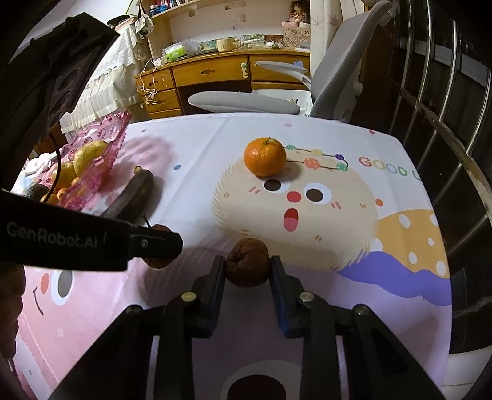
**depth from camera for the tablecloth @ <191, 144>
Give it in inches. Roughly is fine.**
Roughly 10 in.

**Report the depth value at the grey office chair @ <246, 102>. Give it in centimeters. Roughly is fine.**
Approximately 32 cm.

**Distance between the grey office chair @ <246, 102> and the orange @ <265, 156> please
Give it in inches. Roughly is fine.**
roughly 8 in

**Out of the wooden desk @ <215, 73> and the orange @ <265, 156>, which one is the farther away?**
The wooden desk, I'd say.

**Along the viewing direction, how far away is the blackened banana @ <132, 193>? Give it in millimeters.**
Somewhere near 177 mm.

